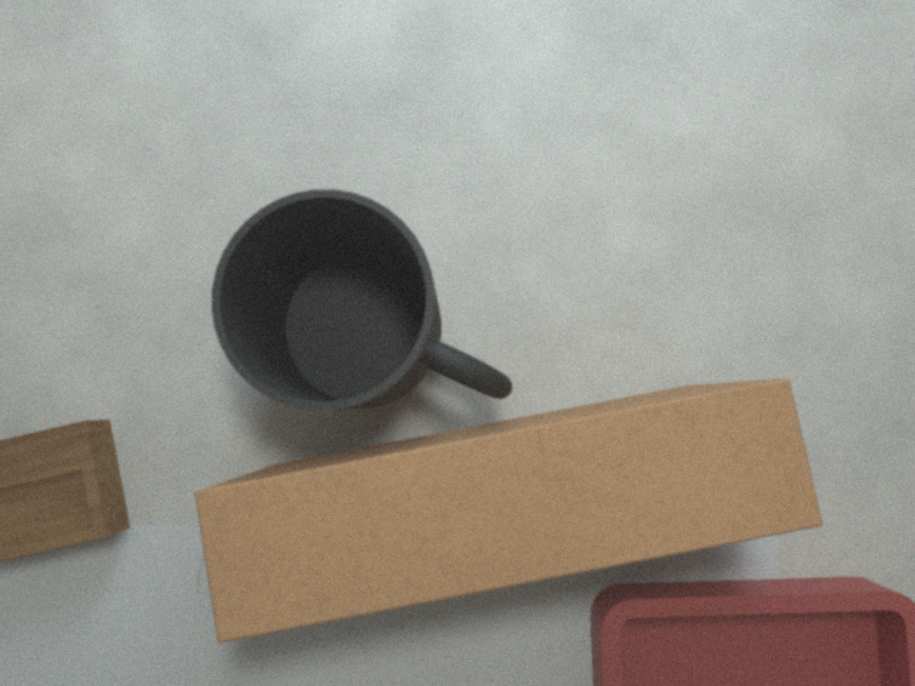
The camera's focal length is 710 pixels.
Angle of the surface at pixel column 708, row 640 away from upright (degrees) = 90
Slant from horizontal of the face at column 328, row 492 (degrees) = 0
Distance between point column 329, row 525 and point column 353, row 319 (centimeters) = 13
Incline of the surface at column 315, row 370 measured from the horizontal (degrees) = 0
